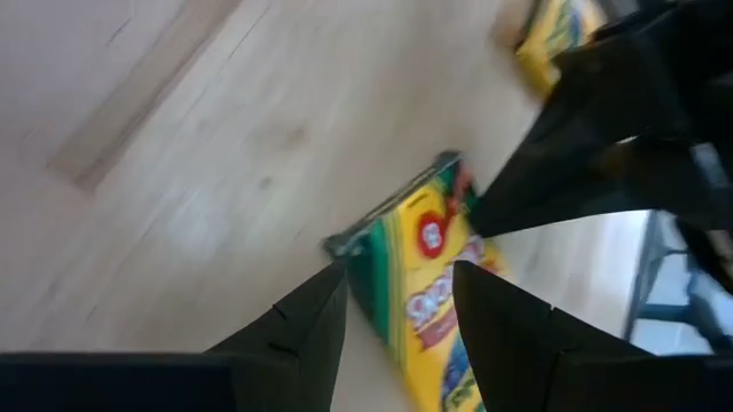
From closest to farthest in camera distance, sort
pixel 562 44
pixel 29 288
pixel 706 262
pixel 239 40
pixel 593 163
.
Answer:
pixel 29 288
pixel 239 40
pixel 593 163
pixel 706 262
pixel 562 44

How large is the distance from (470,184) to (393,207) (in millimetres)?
42

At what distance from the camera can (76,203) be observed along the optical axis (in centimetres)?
8.3

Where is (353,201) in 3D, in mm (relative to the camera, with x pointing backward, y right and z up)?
(-128, -6, 2)

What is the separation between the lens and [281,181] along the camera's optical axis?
112 millimetres

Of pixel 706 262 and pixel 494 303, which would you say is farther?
pixel 706 262

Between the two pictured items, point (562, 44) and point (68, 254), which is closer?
point (68, 254)

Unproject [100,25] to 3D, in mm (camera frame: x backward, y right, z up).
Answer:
(-85, -63, 43)

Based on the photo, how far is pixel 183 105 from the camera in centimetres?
9.6

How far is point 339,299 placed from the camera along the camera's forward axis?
0.282 ft

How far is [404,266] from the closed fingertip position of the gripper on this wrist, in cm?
2.8

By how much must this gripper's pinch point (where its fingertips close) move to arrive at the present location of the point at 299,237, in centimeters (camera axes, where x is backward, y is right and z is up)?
(-0.6, -3.2, 1.0)

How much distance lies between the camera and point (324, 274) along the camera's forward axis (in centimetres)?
9.4

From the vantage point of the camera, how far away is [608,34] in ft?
0.416

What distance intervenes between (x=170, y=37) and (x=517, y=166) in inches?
4.84

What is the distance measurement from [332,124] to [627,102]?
0.098 m

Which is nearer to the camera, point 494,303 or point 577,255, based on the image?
point 494,303

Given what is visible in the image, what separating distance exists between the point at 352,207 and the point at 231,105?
0.049 m

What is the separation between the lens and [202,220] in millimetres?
99

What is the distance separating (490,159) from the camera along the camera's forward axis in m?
0.174

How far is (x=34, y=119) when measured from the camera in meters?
0.079

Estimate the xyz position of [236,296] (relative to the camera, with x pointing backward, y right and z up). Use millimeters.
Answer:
(-104, -38, -25)

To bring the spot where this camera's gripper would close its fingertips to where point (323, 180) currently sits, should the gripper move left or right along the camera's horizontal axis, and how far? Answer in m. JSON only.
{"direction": "left", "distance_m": 0.025}

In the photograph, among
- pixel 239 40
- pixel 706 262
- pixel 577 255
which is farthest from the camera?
pixel 577 255

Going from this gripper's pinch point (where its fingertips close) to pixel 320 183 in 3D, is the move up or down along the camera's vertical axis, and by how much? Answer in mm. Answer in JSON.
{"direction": "up", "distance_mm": 27}

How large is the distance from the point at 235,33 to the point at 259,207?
49 mm

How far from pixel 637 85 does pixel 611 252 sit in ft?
0.574
